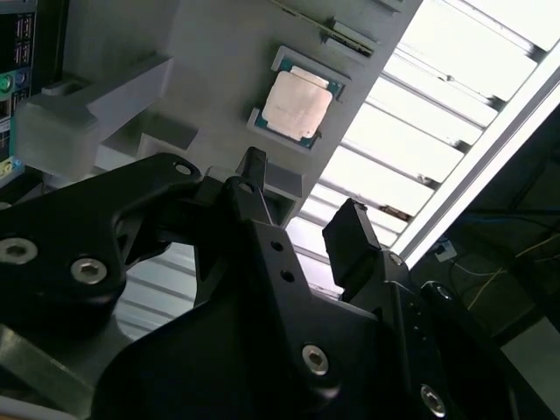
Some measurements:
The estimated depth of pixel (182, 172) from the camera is 0.106 m.
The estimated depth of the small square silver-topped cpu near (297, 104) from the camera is 0.251 m.
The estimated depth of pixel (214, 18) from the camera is 0.236 m.
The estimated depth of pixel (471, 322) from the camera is 0.103 m.
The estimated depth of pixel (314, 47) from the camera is 0.243 m.
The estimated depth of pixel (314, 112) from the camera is 0.253 m.
